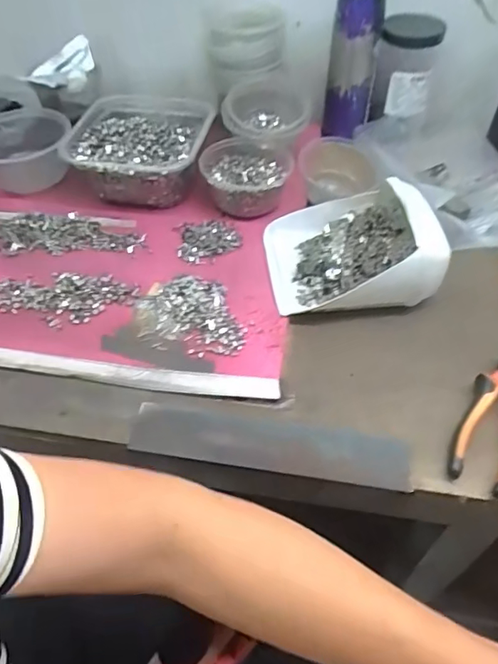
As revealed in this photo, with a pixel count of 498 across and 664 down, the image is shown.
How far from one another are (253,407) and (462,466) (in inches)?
7.39

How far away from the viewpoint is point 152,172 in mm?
611

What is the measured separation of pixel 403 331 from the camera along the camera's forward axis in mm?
544

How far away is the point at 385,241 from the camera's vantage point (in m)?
0.56

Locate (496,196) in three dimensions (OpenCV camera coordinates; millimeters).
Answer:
(320, -175, 671)

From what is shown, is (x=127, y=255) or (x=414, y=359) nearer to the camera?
(x=414, y=359)

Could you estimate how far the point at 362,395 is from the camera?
0.50 meters

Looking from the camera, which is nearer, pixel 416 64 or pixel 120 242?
pixel 120 242

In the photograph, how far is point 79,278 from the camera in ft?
1.91

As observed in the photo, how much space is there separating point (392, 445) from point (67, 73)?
0.72 meters

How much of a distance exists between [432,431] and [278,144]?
424 mm

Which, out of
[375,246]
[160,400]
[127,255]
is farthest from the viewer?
[127,255]

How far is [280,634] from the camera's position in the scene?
30.7 centimetres

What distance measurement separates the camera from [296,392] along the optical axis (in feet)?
1.64

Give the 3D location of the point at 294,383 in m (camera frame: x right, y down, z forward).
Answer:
(0.045, 0.051, 0.504)

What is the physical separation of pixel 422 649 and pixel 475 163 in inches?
26.80

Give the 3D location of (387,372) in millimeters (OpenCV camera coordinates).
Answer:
(138, 40, 514)

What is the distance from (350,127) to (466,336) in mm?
380

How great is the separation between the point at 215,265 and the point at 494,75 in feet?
1.65

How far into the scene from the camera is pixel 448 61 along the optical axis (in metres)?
0.71

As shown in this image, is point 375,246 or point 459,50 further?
point 459,50

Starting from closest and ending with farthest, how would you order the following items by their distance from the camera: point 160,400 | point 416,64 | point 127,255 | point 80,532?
point 80,532
point 160,400
point 127,255
point 416,64

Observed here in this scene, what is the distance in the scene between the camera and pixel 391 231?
56.2cm
